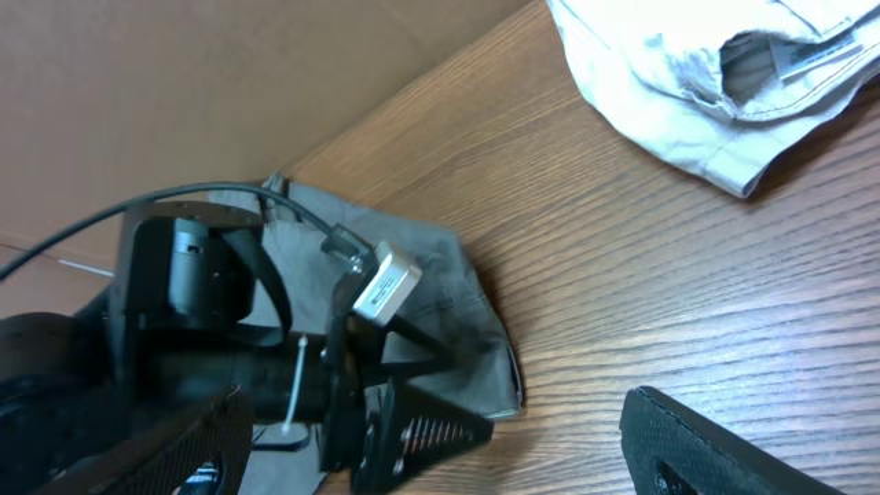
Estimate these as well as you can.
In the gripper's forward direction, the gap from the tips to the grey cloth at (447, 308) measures 230mm.
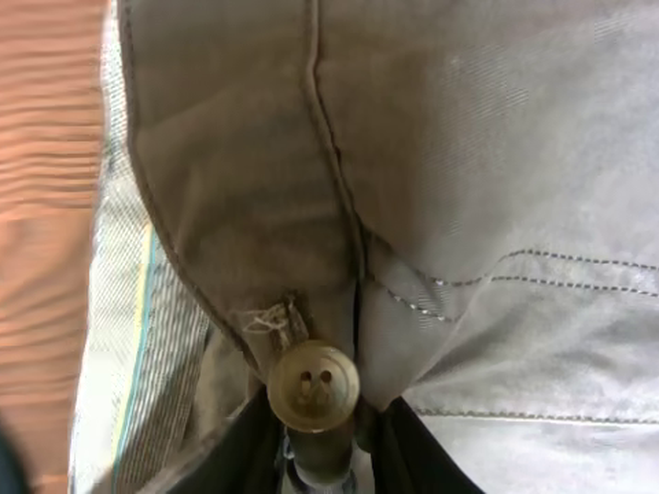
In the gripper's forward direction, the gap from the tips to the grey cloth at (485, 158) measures 66mm.
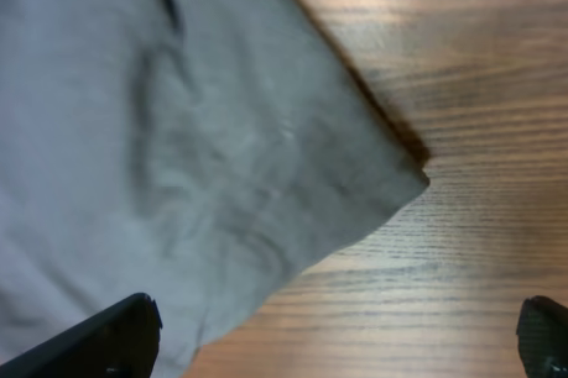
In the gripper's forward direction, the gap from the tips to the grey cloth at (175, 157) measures 110mm.
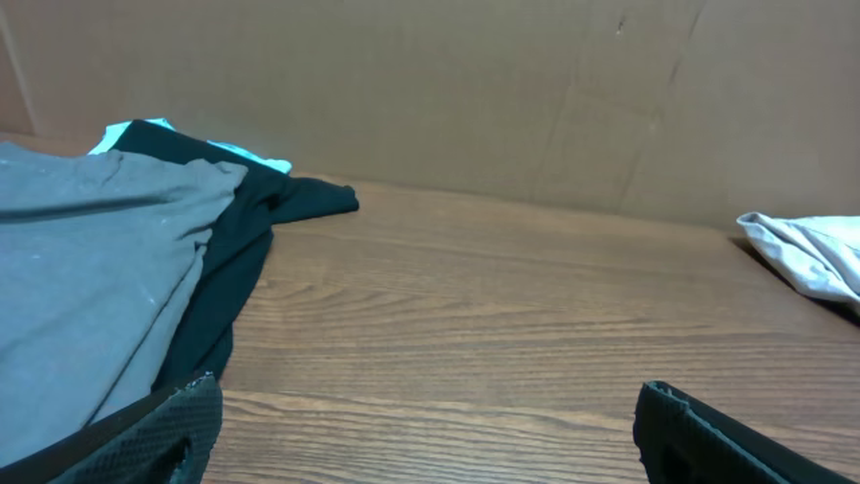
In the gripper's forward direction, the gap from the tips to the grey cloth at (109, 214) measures 269mm.
